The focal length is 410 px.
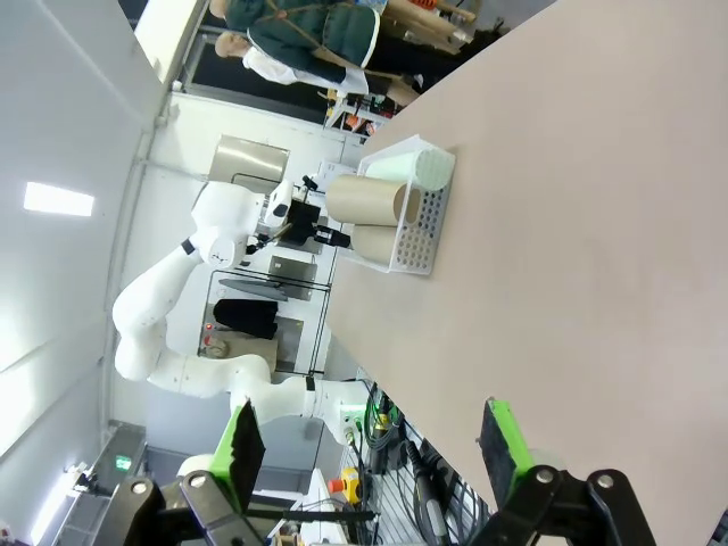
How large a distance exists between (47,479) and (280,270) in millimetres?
2984

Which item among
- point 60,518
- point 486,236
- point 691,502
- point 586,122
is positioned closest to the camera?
point 691,502

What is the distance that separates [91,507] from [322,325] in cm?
298.7

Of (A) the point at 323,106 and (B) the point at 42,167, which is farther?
(A) the point at 323,106

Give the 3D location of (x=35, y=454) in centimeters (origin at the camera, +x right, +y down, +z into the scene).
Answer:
(-233.7, 119.2, 203.3)

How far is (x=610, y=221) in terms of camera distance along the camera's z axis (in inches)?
12.14

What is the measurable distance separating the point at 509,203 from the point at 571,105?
138 mm

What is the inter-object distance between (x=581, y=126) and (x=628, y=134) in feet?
0.218

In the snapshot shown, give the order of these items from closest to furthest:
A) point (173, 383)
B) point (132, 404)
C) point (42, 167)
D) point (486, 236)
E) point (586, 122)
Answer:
point (586, 122) < point (486, 236) < point (173, 383) < point (42, 167) < point (132, 404)

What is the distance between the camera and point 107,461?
11.631 feet

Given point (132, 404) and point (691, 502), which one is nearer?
point (691, 502)

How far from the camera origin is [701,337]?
0.210 meters

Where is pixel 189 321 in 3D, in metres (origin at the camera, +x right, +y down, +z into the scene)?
(-1.839, 0.376, 3.958)

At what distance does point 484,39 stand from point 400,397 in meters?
2.329

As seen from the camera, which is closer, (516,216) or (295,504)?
(516,216)

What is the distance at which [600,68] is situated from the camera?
327 mm

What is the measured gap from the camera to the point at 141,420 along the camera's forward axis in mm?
3731

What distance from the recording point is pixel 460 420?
473 millimetres

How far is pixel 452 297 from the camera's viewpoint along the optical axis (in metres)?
0.549

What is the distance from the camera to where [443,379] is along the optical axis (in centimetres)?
53.1

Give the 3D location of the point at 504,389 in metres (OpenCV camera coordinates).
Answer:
(0.142, 0.109, 0.406)

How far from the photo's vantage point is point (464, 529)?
61.5 centimetres

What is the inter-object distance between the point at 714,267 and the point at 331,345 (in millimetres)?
4270
